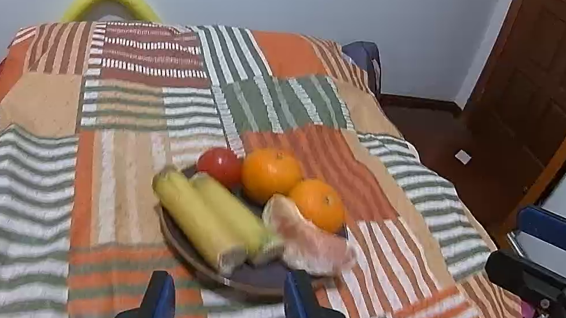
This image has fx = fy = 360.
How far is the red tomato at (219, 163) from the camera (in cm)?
38.5
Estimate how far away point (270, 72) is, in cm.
57.6
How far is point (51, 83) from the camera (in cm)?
45.0
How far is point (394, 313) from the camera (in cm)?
32.1
